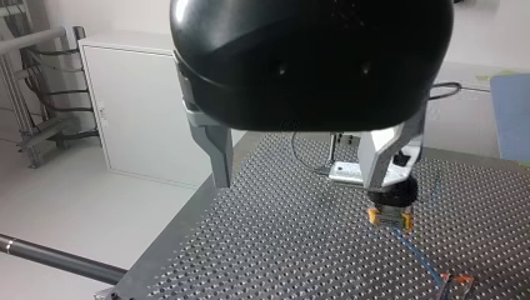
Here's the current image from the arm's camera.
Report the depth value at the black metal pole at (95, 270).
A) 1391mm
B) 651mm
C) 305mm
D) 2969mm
B
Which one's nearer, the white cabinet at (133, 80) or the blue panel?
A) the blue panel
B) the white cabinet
A
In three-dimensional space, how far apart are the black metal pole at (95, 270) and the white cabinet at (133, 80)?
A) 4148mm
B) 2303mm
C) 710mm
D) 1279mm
D
